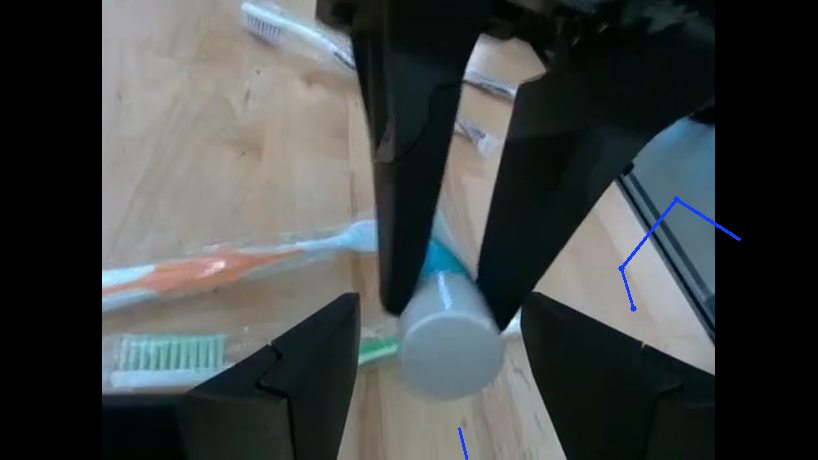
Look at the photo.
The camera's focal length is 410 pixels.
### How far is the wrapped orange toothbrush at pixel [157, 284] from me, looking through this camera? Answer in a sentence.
It's about 14.4 centimeters away.

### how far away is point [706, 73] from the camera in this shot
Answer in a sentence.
It's 8.0 centimeters away.

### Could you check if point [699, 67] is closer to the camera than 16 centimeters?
Yep.

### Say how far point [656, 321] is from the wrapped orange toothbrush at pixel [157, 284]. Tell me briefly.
26.0 centimeters

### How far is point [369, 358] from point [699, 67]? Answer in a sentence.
It comes to 13.1 centimeters.

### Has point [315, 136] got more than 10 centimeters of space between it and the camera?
Yep.

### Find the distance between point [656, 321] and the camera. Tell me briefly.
About 24.6 centimeters.

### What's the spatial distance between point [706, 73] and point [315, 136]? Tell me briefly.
roughly 19.2 centimeters

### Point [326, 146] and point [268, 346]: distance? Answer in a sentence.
My estimate is 17.4 centimeters.

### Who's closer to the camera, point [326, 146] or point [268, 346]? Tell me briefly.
Looks like point [268, 346].

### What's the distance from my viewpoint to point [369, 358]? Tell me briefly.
About 15.6 centimeters.

